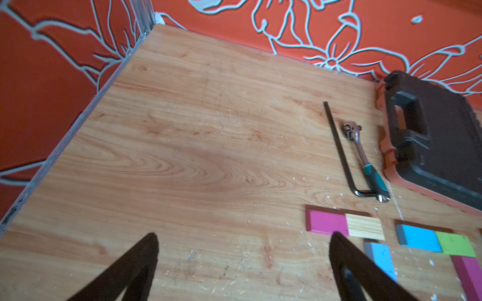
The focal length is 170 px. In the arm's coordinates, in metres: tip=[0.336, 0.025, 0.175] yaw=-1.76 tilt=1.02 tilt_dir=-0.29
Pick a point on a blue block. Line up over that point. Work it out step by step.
Blue block: pixel (414, 237)
Spot straight below the gripper: (224, 248)
Offset right in the image ≈ 0.297 m
Offset up in the image ≈ 0.014 m
Image right, in the arm's axes = (cos(yaw), sin(yaw)) = (cos(-1.76), sin(-1.76)) = (-0.188, -0.982)
Image up, in the arm's axes = (-sin(yaw), cos(yaw)) = (0.982, -0.188)
Move = offset right · image right + offset up · image up = 0.297 · (-0.188, -0.982) + 0.014 · (0.982, -0.188) = (-0.042, -0.294) m
Goal = tip + move = (0.336, 0.025) + (-0.042, -0.294) = (0.294, -0.269) m
Length of the move = √((-0.042)² + (-0.294)²) = 0.297 m
Lined up already (within 0.02 m)? 0.297 ≥ 0.02, so no
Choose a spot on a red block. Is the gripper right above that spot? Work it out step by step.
Red block: pixel (323, 223)
Spot straight below the gripper: (224, 248)
Offset right in the image ≈ 0.145 m
Offset up in the image ≈ 0.032 m
Image right, in the arm's axes = (cos(yaw), sin(yaw)) = (cos(-1.76), sin(-1.76)) = (-0.188, -0.982)
Image up, in the arm's axes = (-sin(yaw), cos(yaw)) = (0.982, -0.188)
Move = offset right · image right + offset up · image up = 0.145 · (-0.188, -0.982) + 0.032 · (0.982, -0.188) = (0.004, -0.148) m
Goal = tip + move = (0.336, 0.025) + (0.004, -0.148) = (0.340, -0.123) m
Length of the move = √(0.004² + (-0.148)²) = 0.148 m
Lined up (within 0.02 m)? 0.148 ≥ 0.02, so no
